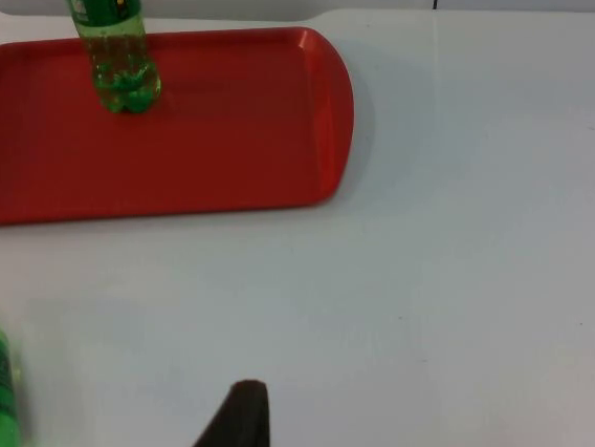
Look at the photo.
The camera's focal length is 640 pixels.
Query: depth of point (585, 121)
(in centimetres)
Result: Approximately 59.5 centimetres.
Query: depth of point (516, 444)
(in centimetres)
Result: Approximately 39.4 centimetres.
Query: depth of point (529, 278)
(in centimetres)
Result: Approximately 47.8 centimetres.
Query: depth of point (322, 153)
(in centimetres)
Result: Approximately 57.0 centimetres.
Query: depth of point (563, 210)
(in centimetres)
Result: Approximately 52.3 centimetres.
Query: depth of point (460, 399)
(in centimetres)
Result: Approximately 41.6 centimetres.
